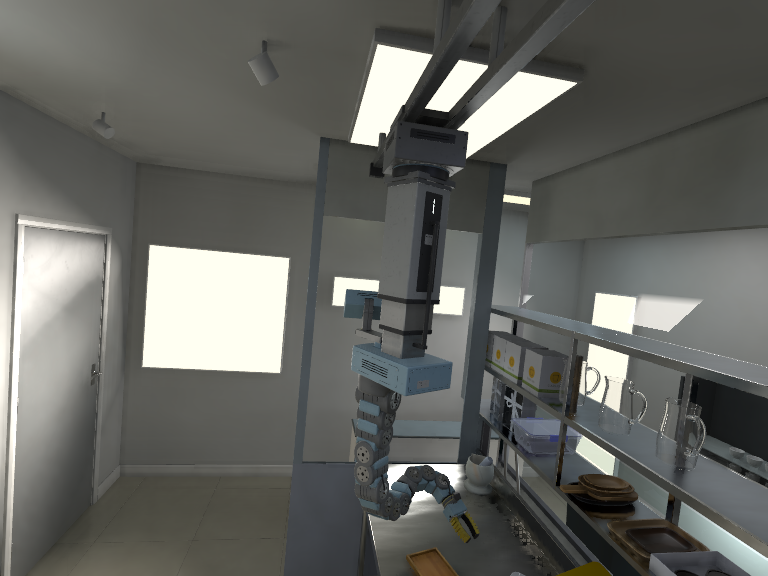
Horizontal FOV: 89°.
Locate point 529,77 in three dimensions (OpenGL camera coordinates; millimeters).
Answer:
(428, 619, -1151)

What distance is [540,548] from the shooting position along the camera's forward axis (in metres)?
1.630

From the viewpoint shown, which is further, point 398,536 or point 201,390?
point 201,390

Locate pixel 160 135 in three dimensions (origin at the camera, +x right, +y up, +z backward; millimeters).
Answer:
(-1312, 895, -2299)

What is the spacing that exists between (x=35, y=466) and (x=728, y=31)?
3519 mm

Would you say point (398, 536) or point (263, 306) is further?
point (263, 306)

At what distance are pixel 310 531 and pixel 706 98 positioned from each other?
2.608 m

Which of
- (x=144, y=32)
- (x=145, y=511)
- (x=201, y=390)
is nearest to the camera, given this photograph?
(x=144, y=32)

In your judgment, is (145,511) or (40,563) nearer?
(40,563)

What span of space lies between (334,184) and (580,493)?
1.772 meters

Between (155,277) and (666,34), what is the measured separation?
3426 mm

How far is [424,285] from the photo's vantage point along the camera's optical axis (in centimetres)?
125.5

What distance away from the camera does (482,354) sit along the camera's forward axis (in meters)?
2.274

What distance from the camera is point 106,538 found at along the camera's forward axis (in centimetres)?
258.9

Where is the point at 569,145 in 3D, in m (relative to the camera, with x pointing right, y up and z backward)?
(0.859, 0.660, -1.813)

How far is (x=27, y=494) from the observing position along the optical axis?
2.203 meters

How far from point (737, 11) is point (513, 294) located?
9.880 ft

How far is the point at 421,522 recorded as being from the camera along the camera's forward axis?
5.698 feet

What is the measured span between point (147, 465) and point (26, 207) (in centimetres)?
232.1

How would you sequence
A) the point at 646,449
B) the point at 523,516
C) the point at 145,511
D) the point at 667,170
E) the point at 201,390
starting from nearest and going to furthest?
the point at 646,449, the point at 667,170, the point at 523,516, the point at 145,511, the point at 201,390

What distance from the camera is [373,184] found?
2.097 meters

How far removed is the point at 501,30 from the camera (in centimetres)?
92.4

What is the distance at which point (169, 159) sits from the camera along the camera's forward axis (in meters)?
2.924
